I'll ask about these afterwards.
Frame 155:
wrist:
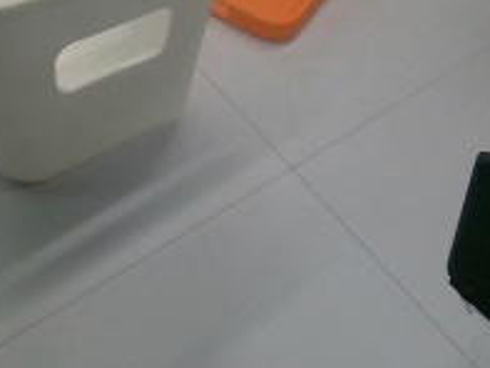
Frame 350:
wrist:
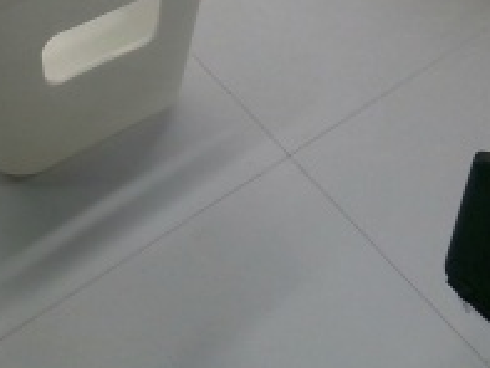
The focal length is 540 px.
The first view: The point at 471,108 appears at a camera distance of 272 millimeters.
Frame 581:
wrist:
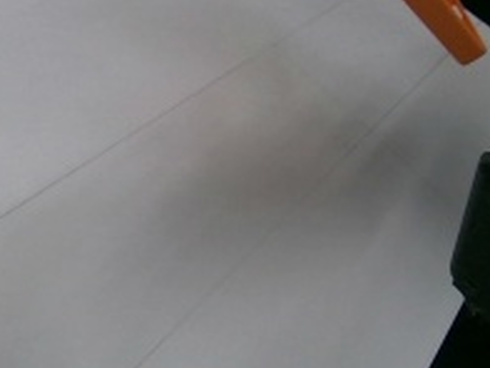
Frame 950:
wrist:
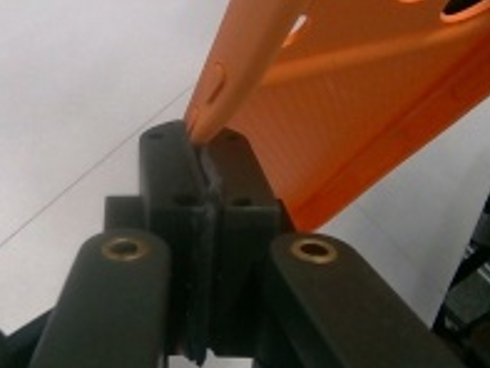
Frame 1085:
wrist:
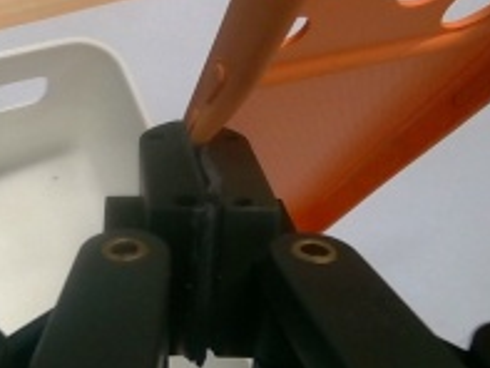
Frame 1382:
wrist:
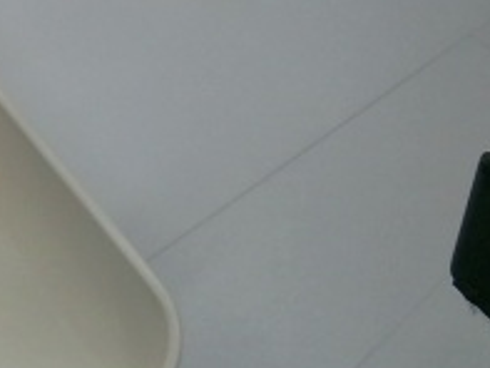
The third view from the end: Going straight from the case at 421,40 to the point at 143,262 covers 94 millimeters.
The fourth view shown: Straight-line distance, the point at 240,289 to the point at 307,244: 14 millimeters.
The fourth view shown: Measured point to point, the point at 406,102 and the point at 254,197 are 93 millimeters apart.
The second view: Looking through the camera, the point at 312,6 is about 277 millimeters away.
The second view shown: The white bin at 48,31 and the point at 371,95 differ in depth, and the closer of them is the white bin at 48,31.
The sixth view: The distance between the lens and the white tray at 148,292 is 132 millimeters.
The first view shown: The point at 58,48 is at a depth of 147 millimeters.
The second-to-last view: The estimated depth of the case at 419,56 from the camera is 144 millimeters.
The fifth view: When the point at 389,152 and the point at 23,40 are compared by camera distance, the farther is the point at 23,40.
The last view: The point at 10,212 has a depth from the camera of 230 millimeters.
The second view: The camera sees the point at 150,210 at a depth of 205 millimeters.
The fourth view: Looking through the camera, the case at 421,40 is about 138 millimeters away.
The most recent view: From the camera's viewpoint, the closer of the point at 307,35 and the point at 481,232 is the point at 481,232.
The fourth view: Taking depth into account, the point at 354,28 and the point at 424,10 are 18 millimeters apart.
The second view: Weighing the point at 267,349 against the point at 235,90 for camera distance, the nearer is the point at 267,349.
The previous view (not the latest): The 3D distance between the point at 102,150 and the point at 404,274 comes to 209 millimeters.
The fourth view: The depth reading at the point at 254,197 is 92 millimeters.
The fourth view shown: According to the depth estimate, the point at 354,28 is 118 millimeters from the camera.
